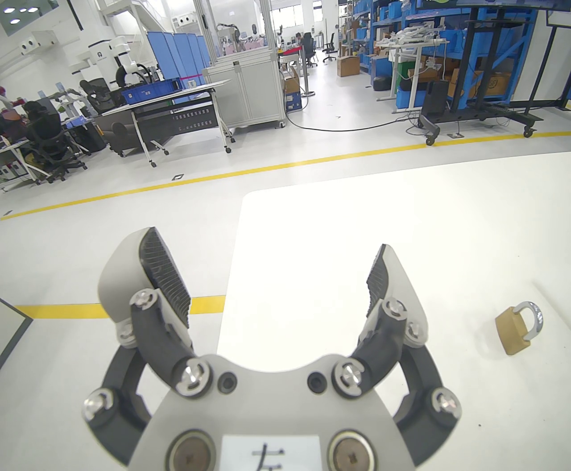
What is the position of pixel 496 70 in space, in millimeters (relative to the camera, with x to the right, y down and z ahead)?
(2432, -1836, 2071)

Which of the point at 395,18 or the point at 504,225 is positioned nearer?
the point at 504,225

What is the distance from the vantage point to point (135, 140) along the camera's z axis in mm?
3214

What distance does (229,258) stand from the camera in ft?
4.433

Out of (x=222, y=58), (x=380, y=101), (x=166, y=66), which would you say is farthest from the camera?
(x=166, y=66)

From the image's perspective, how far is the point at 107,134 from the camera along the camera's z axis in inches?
123.06

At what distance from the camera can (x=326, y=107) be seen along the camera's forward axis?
3.224m

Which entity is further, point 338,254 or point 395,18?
point 395,18

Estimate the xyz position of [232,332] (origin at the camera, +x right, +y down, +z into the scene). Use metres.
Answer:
(-0.063, 0.134, 0.294)

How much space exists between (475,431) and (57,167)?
5220mm

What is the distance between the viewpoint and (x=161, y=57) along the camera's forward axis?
489.4cm

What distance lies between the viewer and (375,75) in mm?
3751

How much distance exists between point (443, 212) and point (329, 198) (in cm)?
20.9

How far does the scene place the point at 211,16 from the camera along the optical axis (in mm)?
2353

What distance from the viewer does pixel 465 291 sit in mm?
275

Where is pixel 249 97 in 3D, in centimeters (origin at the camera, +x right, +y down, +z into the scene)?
(-37.0, -179.0, 273.1)

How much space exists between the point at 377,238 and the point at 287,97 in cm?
368.8

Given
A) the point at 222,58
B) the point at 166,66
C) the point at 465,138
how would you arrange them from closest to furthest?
the point at 465,138, the point at 222,58, the point at 166,66

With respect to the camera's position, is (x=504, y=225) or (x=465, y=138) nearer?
(x=504, y=225)

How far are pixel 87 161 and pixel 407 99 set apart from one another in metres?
5.220

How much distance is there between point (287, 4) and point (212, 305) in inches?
293.98

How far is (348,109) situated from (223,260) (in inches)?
114.08

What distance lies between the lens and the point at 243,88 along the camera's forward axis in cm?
265.9
